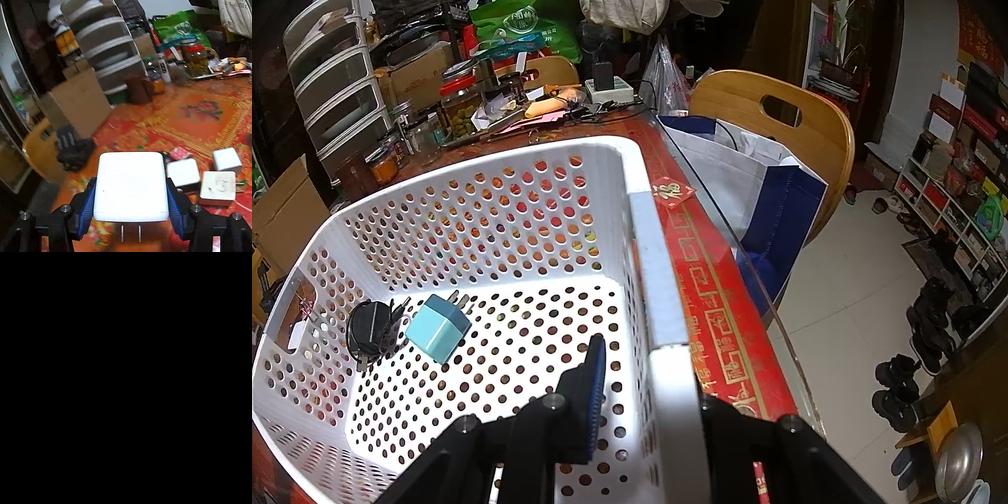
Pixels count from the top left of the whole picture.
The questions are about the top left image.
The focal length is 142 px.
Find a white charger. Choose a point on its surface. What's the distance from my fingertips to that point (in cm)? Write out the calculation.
Where the fingertips would meet: pixel (130, 180), depth ≈ 13.1 cm
White charger: pixel (131, 186), depth ≈ 9.9 cm
Forward = object depth - fingertip depth = 9.9 - 13.1 = -3.2 cm
Right of the fingertips ≈ 0.1 cm
Down from the fingertips ≈ -0.3 cm
Straight-line distance = sqrt(forward^2 + right^2 + down^2) = sqrt((-3.2)^2 + 0.1^2 + (-0.3)^2) = 3.2 cm
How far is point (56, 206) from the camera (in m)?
0.290
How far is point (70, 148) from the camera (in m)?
0.369
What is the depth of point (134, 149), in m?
0.357
